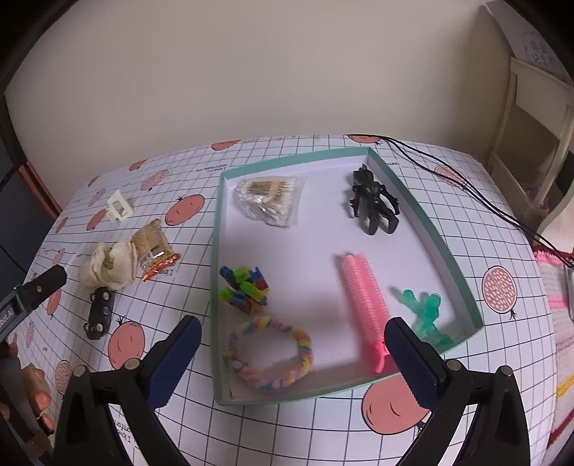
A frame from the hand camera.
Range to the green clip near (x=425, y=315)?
0.166 metres
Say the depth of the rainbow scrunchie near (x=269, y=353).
0.173 metres
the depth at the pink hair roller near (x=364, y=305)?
0.166 metres
